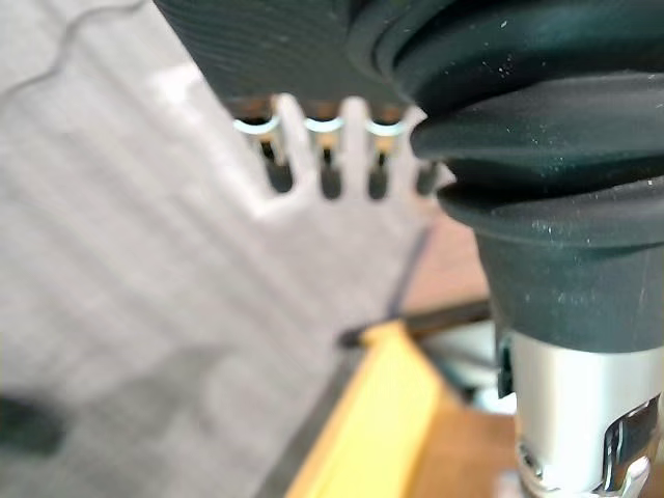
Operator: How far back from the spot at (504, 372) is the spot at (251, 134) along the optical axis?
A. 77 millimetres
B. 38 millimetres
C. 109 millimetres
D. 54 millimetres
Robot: B. 38 millimetres
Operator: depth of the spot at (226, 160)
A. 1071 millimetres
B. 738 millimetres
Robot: B. 738 millimetres
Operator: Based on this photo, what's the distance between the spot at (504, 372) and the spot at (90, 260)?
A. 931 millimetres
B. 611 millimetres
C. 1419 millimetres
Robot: B. 611 millimetres
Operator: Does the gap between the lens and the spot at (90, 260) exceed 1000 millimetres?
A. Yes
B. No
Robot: B. No
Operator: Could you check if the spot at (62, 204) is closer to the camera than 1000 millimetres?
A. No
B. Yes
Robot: B. Yes
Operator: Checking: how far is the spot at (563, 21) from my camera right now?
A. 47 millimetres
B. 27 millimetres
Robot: A. 47 millimetres
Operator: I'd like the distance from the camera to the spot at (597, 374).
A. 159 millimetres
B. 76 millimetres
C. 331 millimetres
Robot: B. 76 millimetres
